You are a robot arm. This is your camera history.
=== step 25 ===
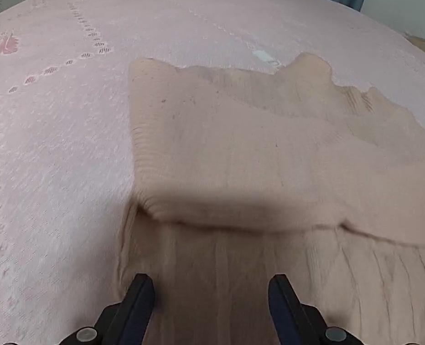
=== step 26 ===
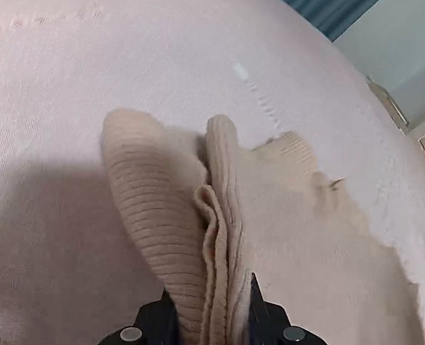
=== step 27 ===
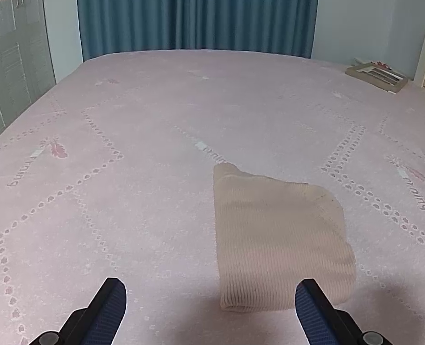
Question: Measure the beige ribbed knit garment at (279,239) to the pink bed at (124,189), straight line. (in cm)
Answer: Around 32.1 cm.

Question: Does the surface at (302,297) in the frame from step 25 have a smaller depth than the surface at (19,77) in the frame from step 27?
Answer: Yes.

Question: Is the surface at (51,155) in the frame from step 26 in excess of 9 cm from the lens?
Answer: Yes.

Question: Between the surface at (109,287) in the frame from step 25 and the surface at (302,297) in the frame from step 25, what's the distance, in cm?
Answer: Around 9.5 cm.

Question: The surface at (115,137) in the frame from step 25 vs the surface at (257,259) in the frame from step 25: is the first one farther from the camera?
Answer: Yes.

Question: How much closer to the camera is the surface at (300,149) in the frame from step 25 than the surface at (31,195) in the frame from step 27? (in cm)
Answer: 33.3 cm.

